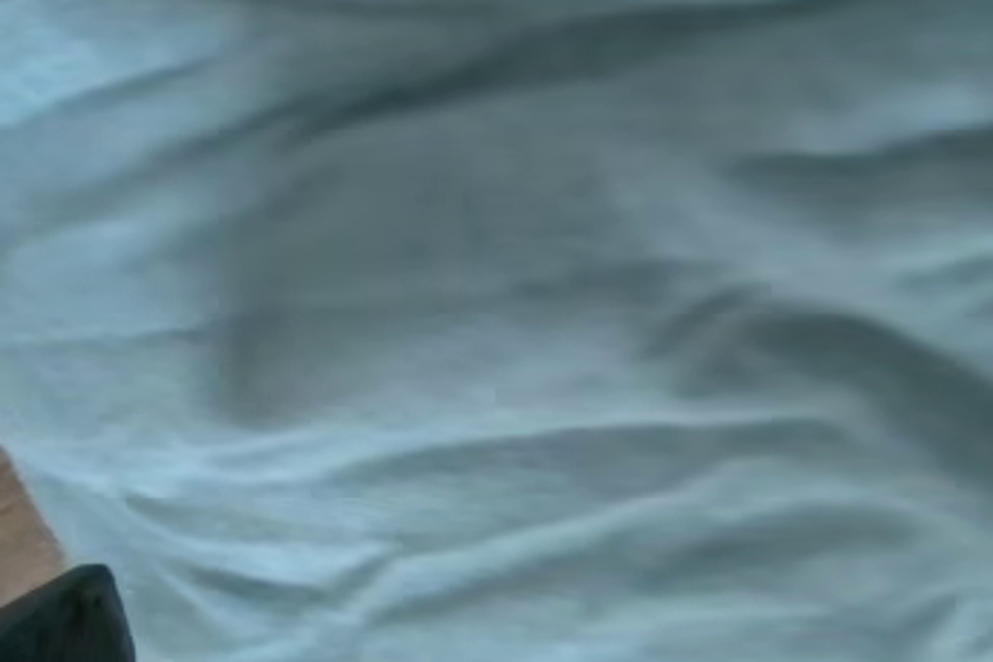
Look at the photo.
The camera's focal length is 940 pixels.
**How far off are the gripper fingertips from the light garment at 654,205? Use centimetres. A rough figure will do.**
5 centimetres, roughly.

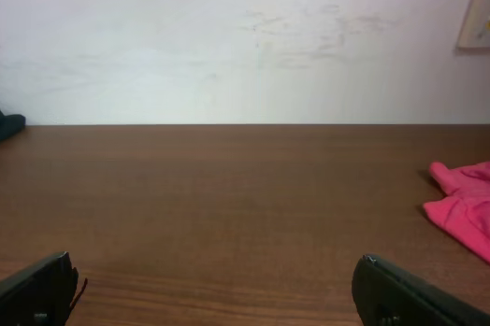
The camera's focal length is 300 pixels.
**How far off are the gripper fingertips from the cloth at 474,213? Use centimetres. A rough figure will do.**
38 centimetres, roughly.

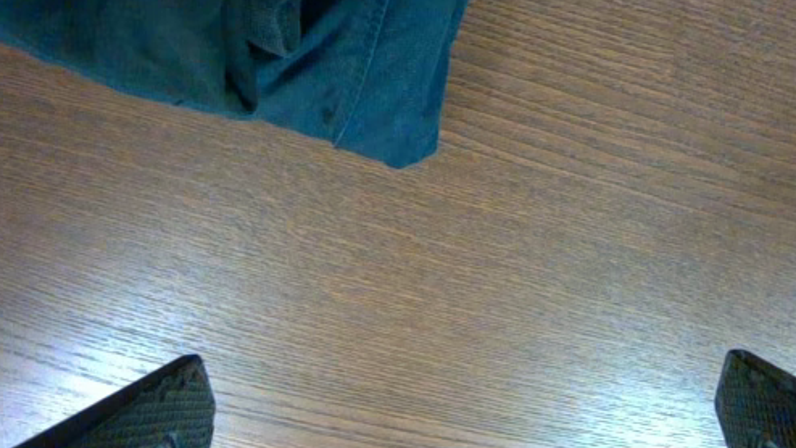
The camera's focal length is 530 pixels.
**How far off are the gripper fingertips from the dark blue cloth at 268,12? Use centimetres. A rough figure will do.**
12 centimetres, roughly.

